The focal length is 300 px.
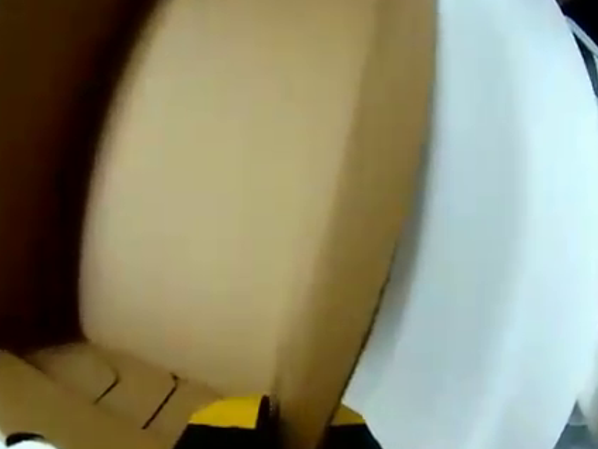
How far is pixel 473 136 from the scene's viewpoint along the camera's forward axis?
0.450 ft

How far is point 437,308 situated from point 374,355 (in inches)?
1.57

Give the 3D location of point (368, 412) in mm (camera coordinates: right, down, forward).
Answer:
(40, 98, 132)

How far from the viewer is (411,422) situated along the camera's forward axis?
0.427 feet

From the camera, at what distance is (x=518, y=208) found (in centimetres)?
13.4

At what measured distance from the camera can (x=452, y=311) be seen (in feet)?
0.44

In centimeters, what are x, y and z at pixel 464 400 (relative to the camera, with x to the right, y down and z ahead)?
(9.9, 9.6, 13.0)

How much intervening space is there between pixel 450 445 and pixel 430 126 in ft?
0.61

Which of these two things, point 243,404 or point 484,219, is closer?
point 243,404

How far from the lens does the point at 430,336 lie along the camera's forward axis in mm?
133

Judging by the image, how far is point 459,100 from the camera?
13.8 cm

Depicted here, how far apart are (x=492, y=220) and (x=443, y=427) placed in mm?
120

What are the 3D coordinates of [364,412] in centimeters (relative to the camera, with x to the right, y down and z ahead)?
(3.7, 9.8, 13.2)

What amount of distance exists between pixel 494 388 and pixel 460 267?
0.269 feet

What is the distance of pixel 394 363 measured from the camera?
5.23 inches

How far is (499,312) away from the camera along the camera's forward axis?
132 millimetres

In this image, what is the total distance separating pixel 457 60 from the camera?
14.0 centimetres

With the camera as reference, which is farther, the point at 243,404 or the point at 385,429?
the point at 385,429

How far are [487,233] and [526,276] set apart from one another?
3.9cm
